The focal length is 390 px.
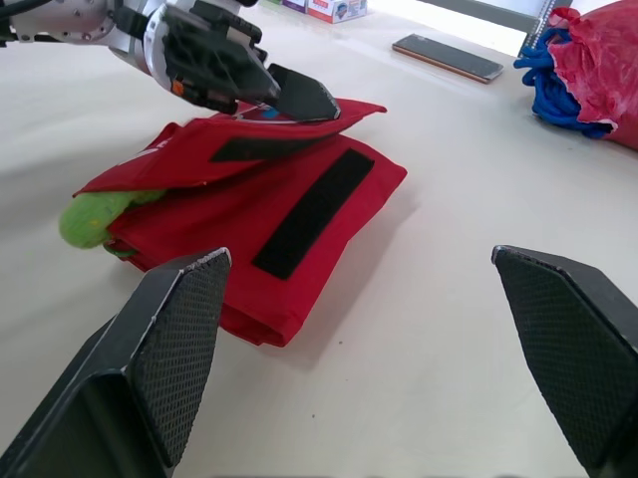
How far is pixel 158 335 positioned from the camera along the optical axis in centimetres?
6.4

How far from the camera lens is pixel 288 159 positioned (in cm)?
26.7

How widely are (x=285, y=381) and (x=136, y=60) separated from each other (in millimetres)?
243

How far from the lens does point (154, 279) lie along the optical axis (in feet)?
0.245

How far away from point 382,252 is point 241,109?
0.147 meters

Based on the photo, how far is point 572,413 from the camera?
7.1 centimetres

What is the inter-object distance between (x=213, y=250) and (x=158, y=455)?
0.048 meters

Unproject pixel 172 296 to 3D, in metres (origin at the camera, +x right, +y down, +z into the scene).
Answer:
(-0.027, 0.010, 0.070)

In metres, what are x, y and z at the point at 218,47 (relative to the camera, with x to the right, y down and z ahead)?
(-0.061, -0.114, 0.224)

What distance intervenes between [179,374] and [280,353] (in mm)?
160

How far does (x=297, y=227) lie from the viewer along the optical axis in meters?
0.234

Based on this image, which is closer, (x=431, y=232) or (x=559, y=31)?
(x=431, y=232)

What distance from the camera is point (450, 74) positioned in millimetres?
534

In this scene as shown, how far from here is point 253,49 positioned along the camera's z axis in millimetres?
255

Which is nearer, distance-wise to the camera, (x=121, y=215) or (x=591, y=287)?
(x=591, y=287)

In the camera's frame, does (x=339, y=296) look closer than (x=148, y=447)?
No

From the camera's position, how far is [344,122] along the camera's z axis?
243 mm

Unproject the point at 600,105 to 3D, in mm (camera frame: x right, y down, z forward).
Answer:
(292, -143, 397)

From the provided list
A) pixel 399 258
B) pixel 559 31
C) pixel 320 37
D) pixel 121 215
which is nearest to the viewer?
pixel 121 215

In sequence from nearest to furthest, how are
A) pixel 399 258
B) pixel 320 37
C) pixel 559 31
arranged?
pixel 399 258
pixel 559 31
pixel 320 37

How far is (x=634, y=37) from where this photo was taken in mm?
389

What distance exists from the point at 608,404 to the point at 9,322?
11.23 inches

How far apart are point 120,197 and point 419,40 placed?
1.777 ft
